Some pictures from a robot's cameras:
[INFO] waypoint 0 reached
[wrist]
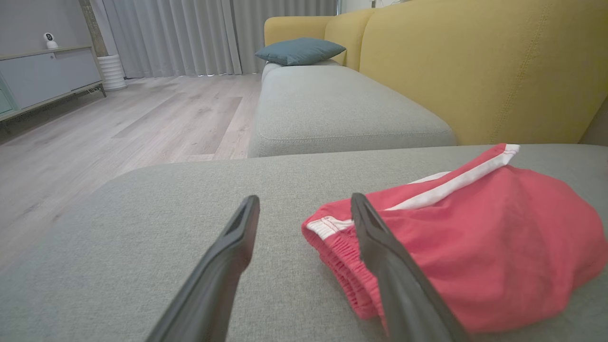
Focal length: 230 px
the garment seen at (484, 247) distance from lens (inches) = 5.8
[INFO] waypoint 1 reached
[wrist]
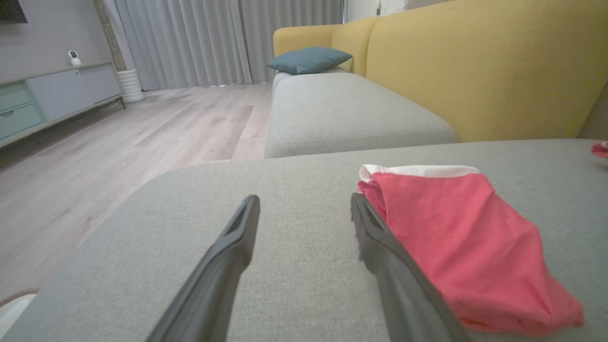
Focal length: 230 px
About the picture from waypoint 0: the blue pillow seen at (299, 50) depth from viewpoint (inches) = 59.7
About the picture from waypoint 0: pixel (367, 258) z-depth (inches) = 3.3
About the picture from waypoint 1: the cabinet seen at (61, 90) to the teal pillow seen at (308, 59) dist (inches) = 79.0
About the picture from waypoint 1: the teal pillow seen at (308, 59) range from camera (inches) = 62.5
